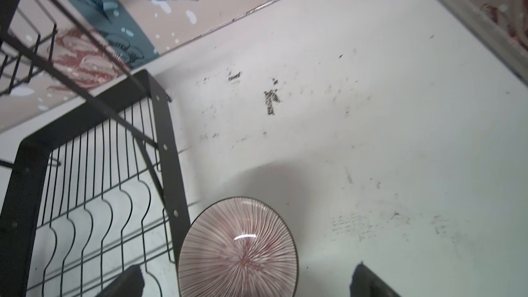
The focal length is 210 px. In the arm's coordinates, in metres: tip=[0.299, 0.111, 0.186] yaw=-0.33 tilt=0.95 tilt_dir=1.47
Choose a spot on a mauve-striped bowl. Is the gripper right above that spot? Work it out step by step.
Mauve-striped bowl: at (239, 262)
Going straight down, the gripper lands at: (284, 268)
Offset right in the picture: about -0.053 m
Offset up in the picture: about 0.004 m
Picture right, in the arm's axes = (cos(yaw), sin(yaw)) = (cos(-0.33), sin(-0.33)) = (0.946, -0.324)
Picture up, in the arm's axes = (-sin(yaw), cos(yaw)) = (0.324, 0.946)
Move = offset right * picture right + offset up * picture up = -0.053 * (0.946, -0.324) + 0.004 * (0.324, 0.946) = (-0.049, 0.021) m
New position = tip + move = (0.299, 0.111) + (-0.049, 0.021) = (0.250, 0.132) m
Length of the move = sqrt((-0.049)^2 + 0.021^2) = 0.053 m
Lined up (within 0.02 m)? 0.053 >= 0.02, so no
